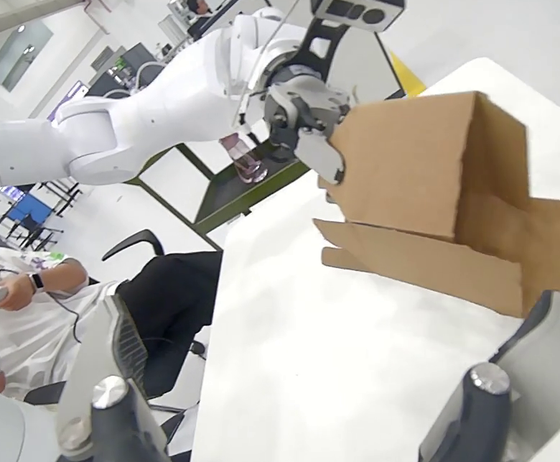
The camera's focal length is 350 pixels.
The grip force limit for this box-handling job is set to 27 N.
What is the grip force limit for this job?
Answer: 27 N
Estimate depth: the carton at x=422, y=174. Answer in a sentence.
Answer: From the viewpoint of this photo, the carton at x=422, y=174 is 20.7 centimetres away.
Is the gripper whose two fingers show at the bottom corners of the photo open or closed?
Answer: open
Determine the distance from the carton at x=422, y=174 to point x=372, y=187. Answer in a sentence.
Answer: Going straight from the carton at x=422, y=174 to point x=372, y=187 covers 3.6 centimetres.
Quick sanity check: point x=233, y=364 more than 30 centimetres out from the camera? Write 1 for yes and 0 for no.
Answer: 1
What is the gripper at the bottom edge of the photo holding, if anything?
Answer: nothing
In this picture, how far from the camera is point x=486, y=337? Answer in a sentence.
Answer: Point x=486, y=337 appears at a camera distance of 28.5 centimetres.
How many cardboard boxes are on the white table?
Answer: There is one cardboard box on the white table.
